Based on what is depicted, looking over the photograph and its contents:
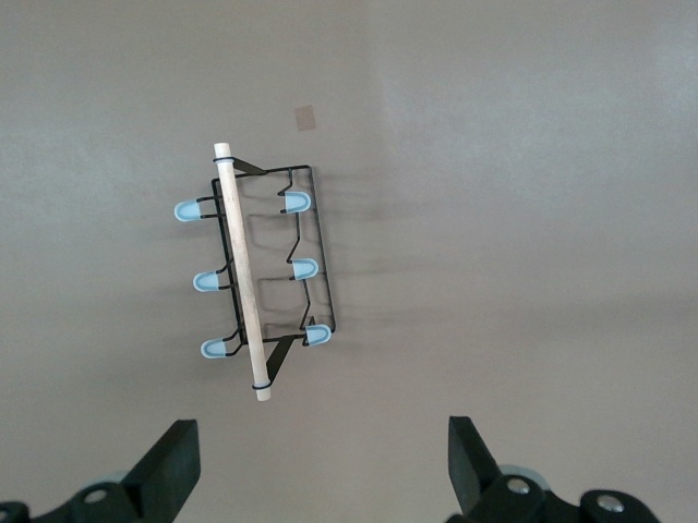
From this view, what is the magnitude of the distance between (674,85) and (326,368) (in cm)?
59.0

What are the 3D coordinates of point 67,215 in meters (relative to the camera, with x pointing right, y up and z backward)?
(-0.383, 0.069, -0.563)

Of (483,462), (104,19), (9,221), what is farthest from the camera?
(9,221)

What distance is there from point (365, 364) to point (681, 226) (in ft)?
1.53

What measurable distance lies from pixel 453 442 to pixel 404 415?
1.614 feet

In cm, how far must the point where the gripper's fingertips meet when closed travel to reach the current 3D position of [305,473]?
51.8

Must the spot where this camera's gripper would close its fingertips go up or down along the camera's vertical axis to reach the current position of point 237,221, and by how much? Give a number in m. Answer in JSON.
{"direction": "up", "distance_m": 0.104}

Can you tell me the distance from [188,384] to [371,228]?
34.0cm

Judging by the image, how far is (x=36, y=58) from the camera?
53.3cm

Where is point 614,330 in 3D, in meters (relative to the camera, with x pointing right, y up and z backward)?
(0.367, -0.090, -0.588)

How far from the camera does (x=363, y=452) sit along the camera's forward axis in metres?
0.61

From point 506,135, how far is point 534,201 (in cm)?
9.4

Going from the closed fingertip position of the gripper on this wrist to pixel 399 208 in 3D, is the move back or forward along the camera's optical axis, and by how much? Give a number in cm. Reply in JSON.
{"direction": "forward", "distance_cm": 39.8}

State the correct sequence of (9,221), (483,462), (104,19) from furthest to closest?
(9,221)
(104,19)
(483,462)

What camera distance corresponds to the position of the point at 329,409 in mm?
604

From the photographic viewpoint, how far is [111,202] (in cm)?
56.0

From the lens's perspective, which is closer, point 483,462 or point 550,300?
point 483,462

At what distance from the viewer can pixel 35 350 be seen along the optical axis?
0.59m

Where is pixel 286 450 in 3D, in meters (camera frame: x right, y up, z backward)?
(-0.096, -0.269, -0.613)

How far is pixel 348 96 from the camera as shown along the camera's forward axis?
54.1 centimetres

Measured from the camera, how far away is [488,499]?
10.1cm

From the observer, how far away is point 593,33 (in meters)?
0.53

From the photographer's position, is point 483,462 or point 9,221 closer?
point 483,462

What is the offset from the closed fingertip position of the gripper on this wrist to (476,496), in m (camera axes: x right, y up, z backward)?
(0.044, -0.001, 0.049)

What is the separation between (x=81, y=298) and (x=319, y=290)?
1.080 feet

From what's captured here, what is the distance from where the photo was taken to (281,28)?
52.9 centimetres
